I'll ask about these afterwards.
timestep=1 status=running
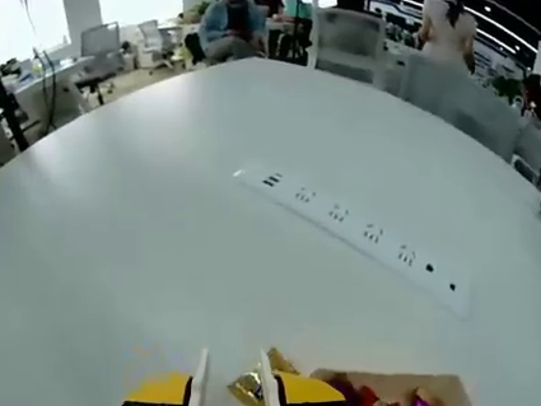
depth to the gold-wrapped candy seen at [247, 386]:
14.6 cm
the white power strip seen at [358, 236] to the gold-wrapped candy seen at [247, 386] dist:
17.6 cm
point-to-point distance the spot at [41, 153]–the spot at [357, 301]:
56.0 cm
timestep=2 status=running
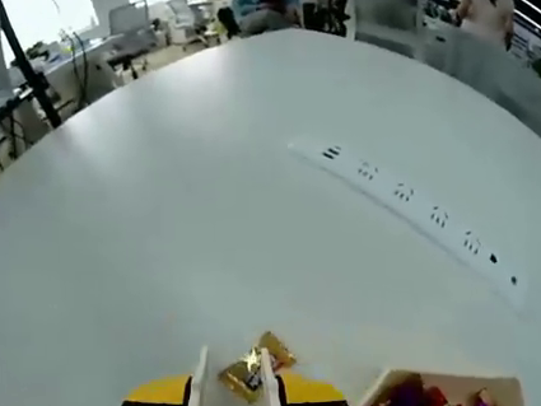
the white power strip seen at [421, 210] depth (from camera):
22.8 cm
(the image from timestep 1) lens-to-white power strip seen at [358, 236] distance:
26.0 cm
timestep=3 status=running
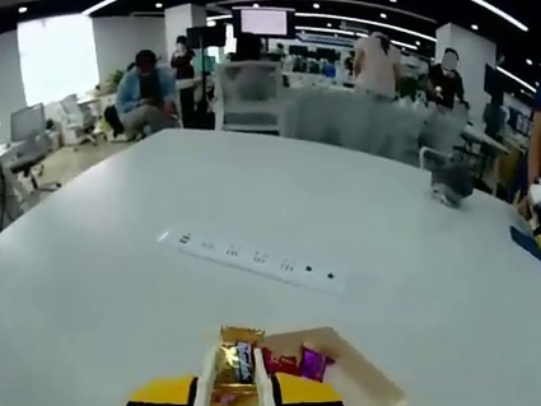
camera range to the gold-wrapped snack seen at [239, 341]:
14.1 cm
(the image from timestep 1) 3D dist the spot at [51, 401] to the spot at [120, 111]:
53.3 cm
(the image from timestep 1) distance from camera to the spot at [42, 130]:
173.6 cm
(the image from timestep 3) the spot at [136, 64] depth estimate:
187.4 cm
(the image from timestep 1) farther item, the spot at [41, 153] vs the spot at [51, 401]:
the spot at [41, 153]
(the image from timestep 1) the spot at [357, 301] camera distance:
20.5 cm
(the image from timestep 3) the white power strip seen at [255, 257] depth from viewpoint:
38.5 cm
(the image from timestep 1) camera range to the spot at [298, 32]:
322.6 cm
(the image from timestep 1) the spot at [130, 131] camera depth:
40.4 cm
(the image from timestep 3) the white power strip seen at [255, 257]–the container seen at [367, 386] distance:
23.6 cm
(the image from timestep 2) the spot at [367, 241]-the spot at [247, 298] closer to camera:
the spot at [247, 298]
